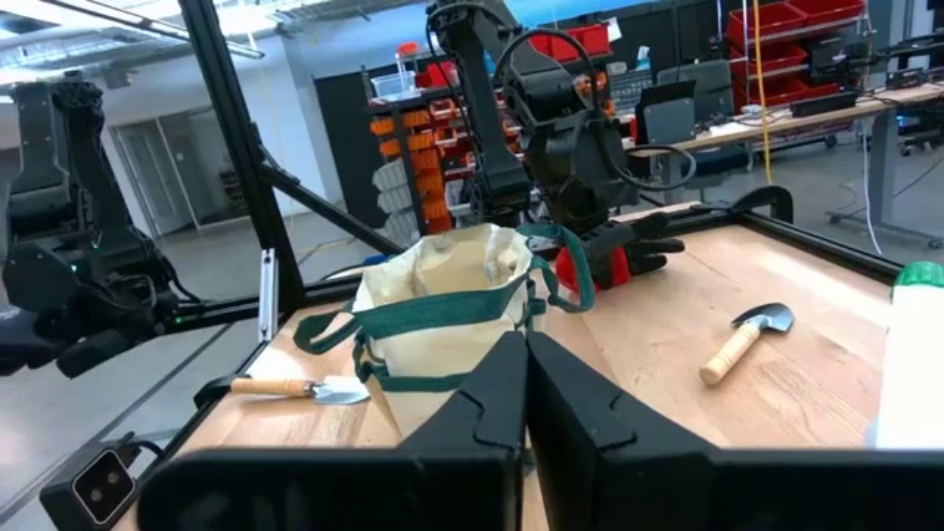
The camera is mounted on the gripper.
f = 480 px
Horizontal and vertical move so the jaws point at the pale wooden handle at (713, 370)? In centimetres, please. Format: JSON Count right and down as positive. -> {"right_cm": 17.9, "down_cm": 15.4}
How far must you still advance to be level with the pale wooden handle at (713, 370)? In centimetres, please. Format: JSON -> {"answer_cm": 22.9}
